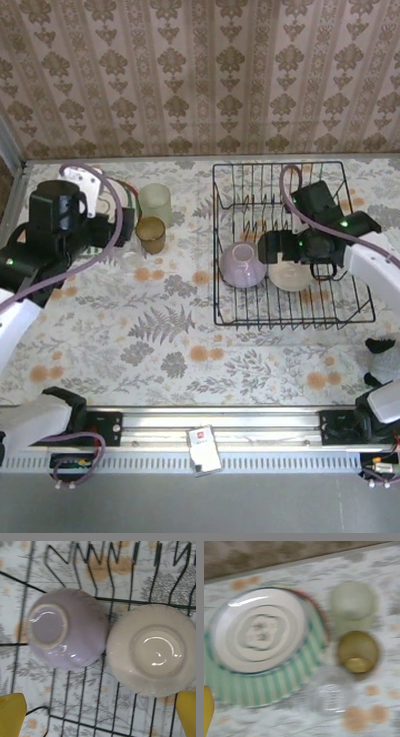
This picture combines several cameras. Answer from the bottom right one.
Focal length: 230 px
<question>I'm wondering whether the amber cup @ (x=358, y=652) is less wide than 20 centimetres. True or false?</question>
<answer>True</answer>
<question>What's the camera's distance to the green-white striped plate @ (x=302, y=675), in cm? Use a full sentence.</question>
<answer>Looking through the camera, the green-white striped plate @ (x=302, y=675) is about 40.2 centimetres away.</answer>
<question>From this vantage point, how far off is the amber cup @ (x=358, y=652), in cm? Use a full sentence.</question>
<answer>From the lens, the amber cup @ (x=358, y=652) is about 35.3 centimetres away.</answer>
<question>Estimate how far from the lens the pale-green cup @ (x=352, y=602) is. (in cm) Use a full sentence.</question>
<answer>The pale-green cup @ (x=352, y=602) has a depth from the camera of 37.0 centimetres.</answer>
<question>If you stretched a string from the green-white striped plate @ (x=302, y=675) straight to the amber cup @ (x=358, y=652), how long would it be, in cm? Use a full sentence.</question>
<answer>The green-white striped plate @ (x=302, y=675) and the amber cup @ (x=358, y=652) sit about 11.5 centimetres from each other.</answer>
